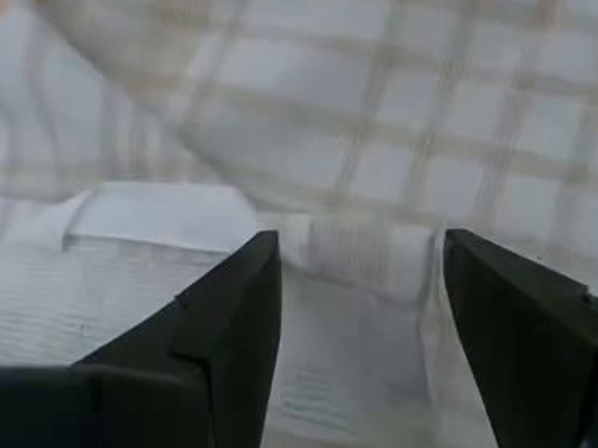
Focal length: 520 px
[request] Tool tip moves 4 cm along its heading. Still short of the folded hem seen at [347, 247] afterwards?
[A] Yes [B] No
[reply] [B] No
